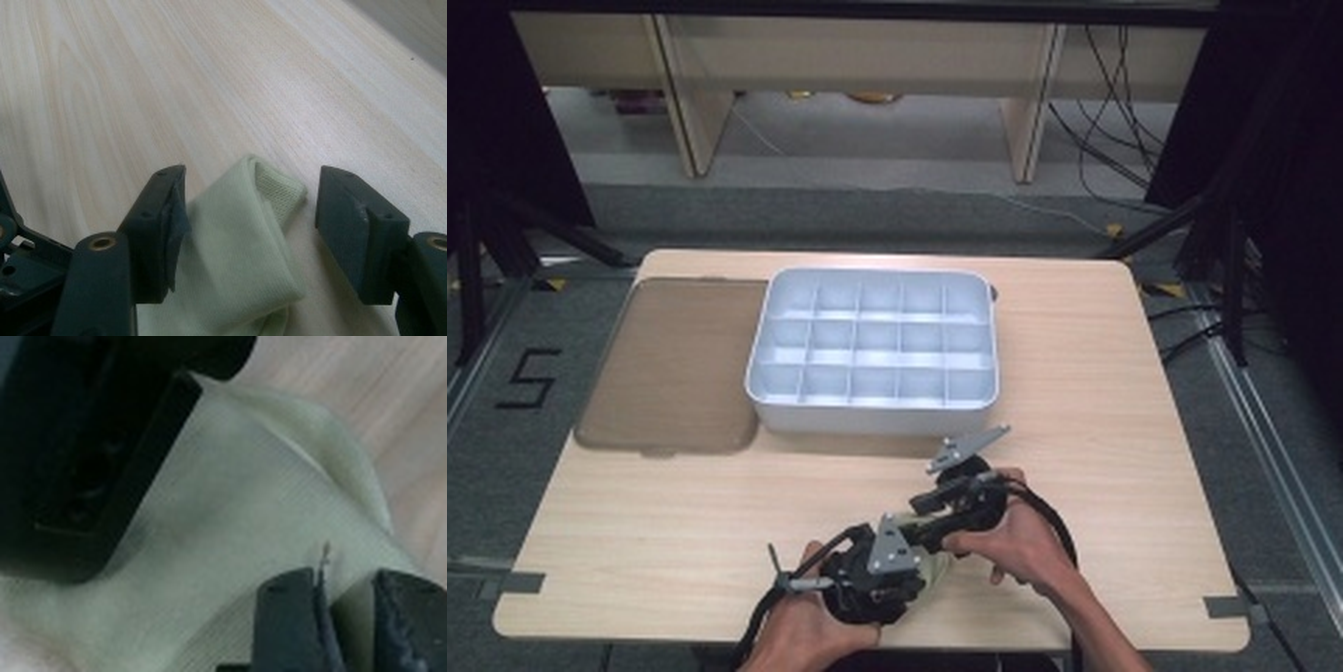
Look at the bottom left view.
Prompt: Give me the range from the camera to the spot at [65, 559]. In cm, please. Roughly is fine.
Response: 11

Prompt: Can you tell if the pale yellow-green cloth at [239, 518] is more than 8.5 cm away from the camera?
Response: yes

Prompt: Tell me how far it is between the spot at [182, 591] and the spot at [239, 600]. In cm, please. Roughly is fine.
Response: 1

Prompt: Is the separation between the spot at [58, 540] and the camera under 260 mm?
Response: yes

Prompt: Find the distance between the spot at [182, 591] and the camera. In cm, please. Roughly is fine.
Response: 11

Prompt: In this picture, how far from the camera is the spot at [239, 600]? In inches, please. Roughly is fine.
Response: 4

